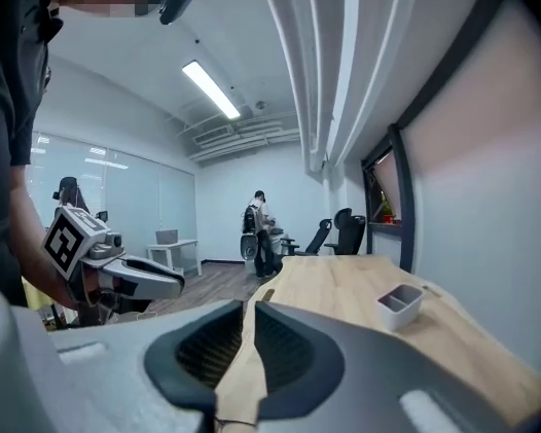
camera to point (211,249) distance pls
It's 3.682 metres away.

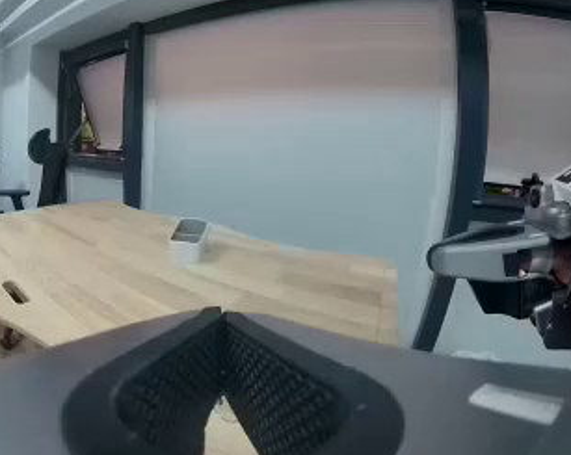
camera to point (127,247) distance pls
It's 0.763 metres away.

